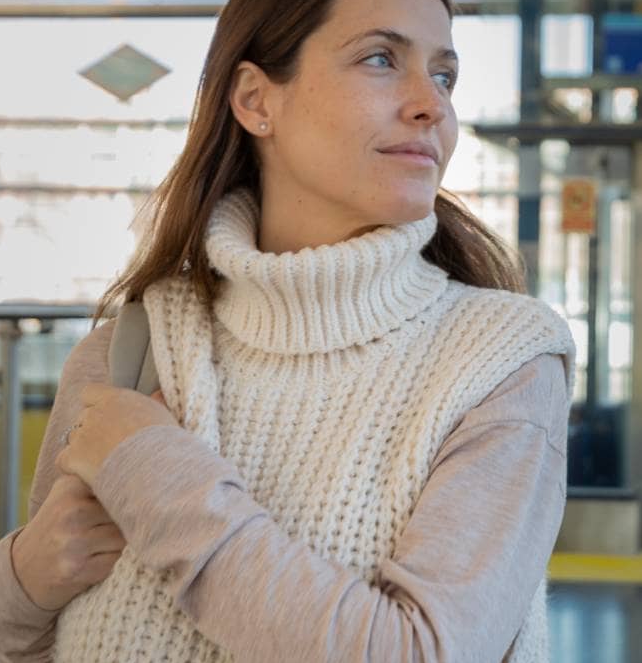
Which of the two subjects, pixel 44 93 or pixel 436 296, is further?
pixel 44 93

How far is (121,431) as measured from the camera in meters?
1.29

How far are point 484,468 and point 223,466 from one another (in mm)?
202

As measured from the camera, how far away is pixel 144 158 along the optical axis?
58.1ft

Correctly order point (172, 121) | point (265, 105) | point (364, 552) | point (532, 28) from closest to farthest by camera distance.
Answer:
point (364, 552) < point (265, 105) < point (532, 28) < point (172, 121)

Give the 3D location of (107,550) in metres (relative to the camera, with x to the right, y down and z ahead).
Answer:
(-0.17, 0.18, 1.33)

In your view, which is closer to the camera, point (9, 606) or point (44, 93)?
point (9, 606)

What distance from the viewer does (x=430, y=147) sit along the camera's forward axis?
140 cm

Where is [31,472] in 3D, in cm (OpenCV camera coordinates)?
(-92, 45, 516)

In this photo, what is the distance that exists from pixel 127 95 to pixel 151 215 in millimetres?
3067

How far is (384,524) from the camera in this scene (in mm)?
1272

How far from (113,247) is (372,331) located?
16.7 metres

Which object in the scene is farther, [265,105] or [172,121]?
[172,121]

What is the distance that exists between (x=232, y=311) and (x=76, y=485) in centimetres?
22

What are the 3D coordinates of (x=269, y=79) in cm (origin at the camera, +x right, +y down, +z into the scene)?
(-5, -23, 148)

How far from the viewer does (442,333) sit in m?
1.38

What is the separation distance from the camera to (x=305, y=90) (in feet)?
4.72

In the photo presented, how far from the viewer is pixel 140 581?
130cm

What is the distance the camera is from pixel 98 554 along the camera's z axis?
52.2 inches

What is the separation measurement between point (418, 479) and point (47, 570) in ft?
1.05

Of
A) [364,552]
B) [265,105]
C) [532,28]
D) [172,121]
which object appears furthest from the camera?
[172,121]

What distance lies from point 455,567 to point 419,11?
506 mm

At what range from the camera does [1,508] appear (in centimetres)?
495
